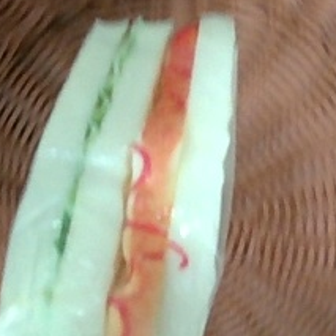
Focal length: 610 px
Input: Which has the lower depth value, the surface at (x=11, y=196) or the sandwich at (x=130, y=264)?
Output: The sandwich at (x=130, y=264)
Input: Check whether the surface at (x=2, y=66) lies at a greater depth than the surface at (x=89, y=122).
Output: Yes
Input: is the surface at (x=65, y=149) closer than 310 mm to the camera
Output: Yes
